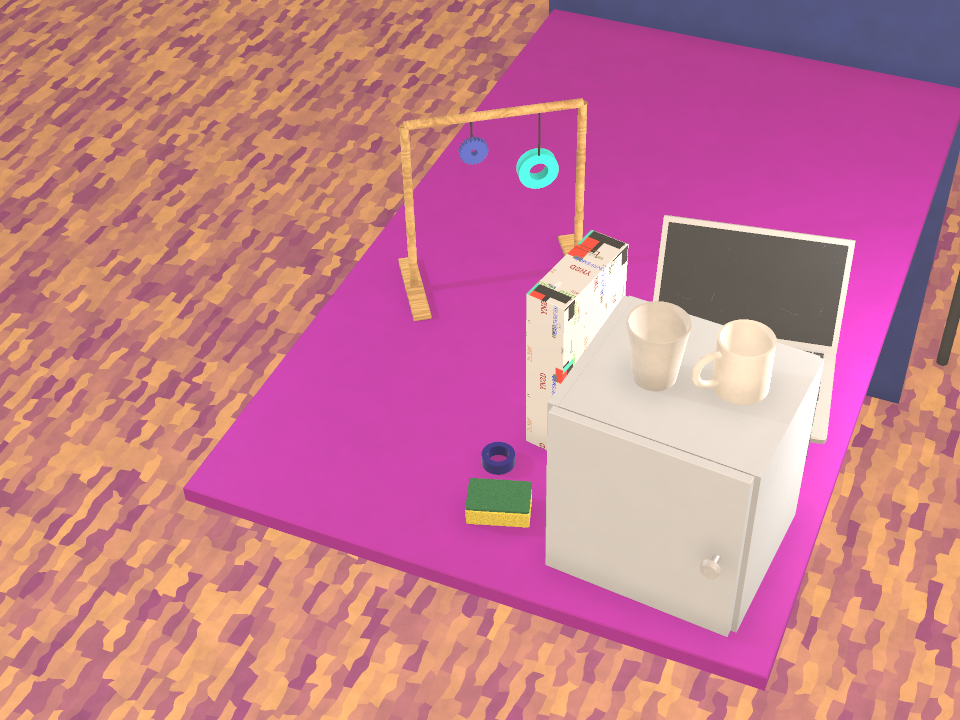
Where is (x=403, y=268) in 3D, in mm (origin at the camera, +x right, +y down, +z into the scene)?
(-132, -158, 2546)

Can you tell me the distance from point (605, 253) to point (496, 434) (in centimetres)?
34.2

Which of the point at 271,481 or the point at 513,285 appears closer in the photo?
the point at 271,481

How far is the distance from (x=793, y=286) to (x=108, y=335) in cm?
203.2

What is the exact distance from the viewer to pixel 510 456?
220.2 centimetres

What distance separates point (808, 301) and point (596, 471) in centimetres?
64.0

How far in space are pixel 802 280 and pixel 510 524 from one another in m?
0.634

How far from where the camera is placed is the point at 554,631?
3060mm

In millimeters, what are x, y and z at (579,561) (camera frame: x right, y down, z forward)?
(137, 277, 2025)

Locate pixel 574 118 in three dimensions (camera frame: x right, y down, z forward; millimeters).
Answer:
(186, -475, 2899)

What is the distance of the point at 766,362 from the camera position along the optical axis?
1.826 metres

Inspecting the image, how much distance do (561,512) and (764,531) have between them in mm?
268

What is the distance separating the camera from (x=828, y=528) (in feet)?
10.667

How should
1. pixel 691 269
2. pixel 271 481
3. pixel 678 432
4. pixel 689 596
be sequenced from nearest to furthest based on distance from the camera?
pixel 678 432 < pixel 689 596 < pixel 271 481 < pixel 691 269

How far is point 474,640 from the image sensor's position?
304.7cm

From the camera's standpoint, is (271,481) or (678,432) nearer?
(678,432)

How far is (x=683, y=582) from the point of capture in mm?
1944

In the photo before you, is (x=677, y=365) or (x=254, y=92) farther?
(x=254, y=92)

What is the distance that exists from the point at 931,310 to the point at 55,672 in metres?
2.298

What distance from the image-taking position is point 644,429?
1837 mm

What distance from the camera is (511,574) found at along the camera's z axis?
206.0cm

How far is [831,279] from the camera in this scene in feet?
7.658

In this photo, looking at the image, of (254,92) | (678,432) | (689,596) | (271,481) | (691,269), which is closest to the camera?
(678,432)
